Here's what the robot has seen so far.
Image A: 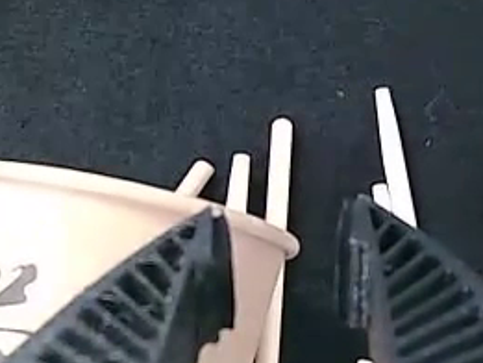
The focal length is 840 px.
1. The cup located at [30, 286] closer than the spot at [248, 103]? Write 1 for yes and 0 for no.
1
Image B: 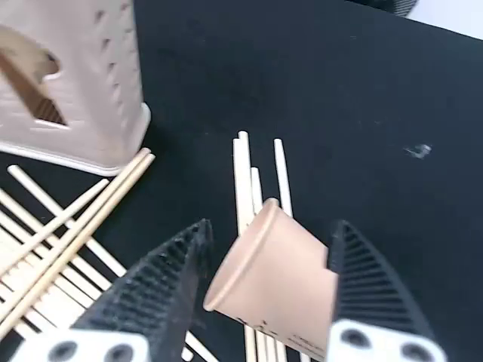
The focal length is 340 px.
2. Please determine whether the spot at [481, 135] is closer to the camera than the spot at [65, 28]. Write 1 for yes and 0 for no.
0
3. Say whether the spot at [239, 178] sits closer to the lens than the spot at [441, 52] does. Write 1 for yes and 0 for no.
1
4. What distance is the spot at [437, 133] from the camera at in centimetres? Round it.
Maybe 31 centimetres.
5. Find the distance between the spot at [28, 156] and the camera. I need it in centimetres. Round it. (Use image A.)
Somewhere near 24 centimetres.
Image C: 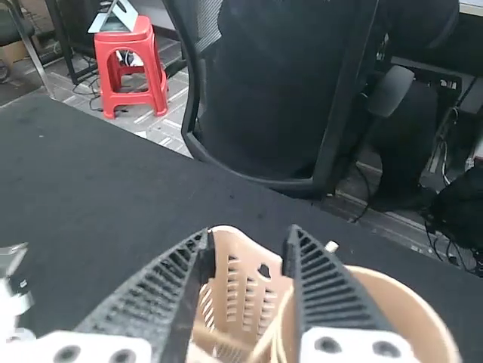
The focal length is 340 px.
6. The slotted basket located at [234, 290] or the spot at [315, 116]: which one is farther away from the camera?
The spot at [315, 116] is deeper.
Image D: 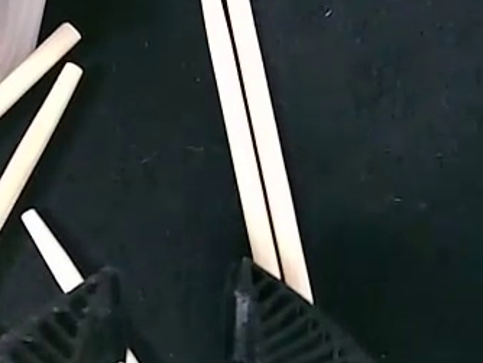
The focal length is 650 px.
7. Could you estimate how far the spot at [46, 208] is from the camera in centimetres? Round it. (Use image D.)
That's 16 centimetres.
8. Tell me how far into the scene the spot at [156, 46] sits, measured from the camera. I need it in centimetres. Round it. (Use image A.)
Maybe 25 centimetres.
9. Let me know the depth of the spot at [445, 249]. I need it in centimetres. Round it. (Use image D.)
The depth is 17 centimetres.
